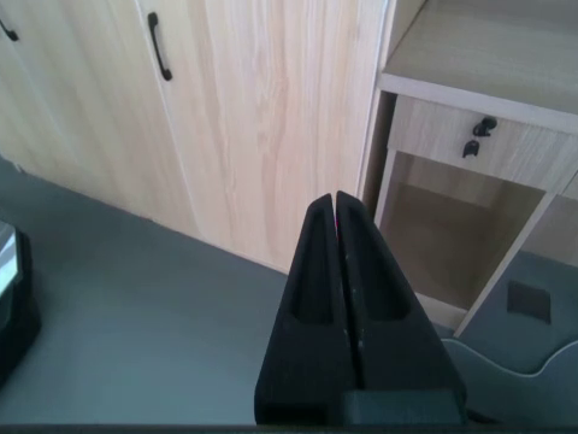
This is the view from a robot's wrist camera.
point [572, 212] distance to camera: 1.10 m
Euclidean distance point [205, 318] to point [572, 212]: 1.04 m
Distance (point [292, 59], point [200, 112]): 0.23 m
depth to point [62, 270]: 1.07 m
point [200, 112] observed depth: 0.75 m
